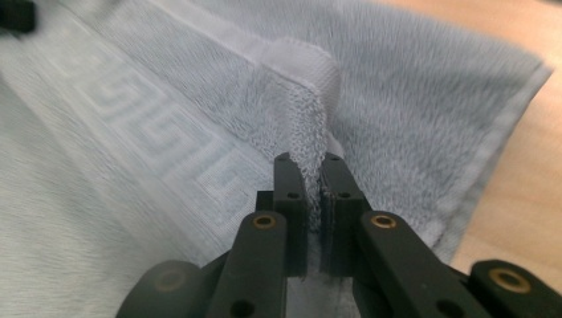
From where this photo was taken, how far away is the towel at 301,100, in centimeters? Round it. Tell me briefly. Seen from the camera, the towel at 301,100 lies at a depth of 10 centimeters.
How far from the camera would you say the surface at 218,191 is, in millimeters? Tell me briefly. From the lens, the surface at 218,191 is about 128 millimeters away.
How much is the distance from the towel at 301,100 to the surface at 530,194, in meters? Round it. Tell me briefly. From the towel at 301,100 to the surface at 530,194 it is 0.10 meters.
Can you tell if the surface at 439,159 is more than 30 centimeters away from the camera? no
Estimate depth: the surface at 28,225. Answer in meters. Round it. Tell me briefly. The camera sees the surface at 28,225 at a depth of 0.14 meters.
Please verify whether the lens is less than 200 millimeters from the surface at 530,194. yes
